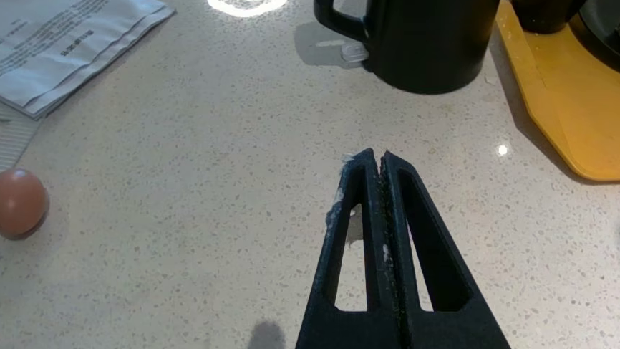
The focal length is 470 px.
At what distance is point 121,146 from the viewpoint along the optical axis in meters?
0.473

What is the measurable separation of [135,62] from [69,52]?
0.252 ft

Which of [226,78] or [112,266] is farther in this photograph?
[226,78]

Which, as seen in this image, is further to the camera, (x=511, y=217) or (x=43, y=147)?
(x=43, y=147)

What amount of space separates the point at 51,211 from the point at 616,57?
2.022 feet

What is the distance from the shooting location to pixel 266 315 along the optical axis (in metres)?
0.368

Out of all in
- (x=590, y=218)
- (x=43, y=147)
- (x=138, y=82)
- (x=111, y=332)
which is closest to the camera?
(x=111, y=332)

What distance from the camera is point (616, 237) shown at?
39.0cm

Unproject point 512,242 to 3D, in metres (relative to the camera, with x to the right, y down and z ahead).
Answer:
(0.177, 0.059, 0.392)

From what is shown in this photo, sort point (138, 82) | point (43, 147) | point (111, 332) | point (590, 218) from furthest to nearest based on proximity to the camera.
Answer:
point (138, 82) > point (43, 147) > point (590, 218) > point (111, 332)

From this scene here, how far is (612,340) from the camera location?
0.341 m

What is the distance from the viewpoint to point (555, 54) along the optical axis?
1.722ft

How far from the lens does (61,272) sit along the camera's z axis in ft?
1.308

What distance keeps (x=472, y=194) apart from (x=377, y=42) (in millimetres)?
183

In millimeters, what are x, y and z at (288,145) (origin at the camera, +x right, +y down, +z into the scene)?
(-21, -29, 465)

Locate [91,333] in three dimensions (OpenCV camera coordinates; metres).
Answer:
(-0.171, 0.125, 0.367)

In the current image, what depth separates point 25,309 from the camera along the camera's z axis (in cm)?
38.1

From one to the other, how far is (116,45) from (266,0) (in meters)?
0.192

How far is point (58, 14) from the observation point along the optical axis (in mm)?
587

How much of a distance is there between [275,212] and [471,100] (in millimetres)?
244

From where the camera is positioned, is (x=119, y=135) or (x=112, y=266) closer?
(x=112, y=266)

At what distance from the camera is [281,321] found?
36.5 centimetres
